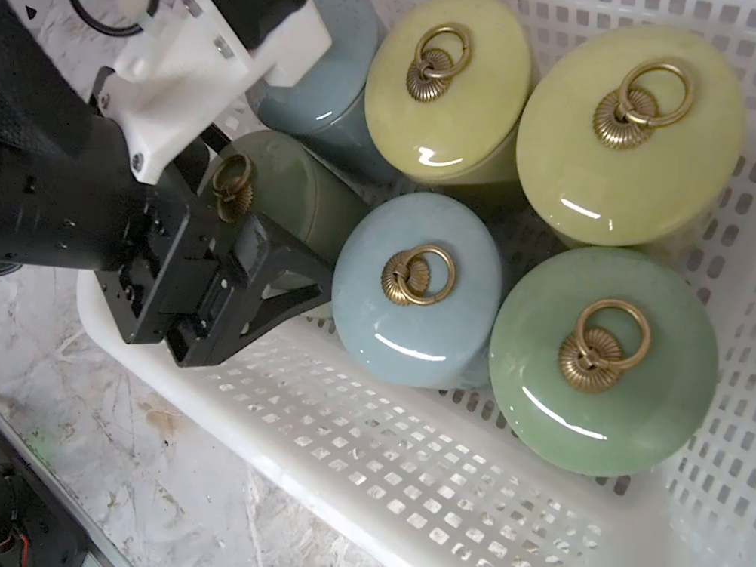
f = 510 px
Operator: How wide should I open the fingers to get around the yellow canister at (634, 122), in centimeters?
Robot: 7.7
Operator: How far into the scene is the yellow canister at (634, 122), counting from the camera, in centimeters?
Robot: 18.0
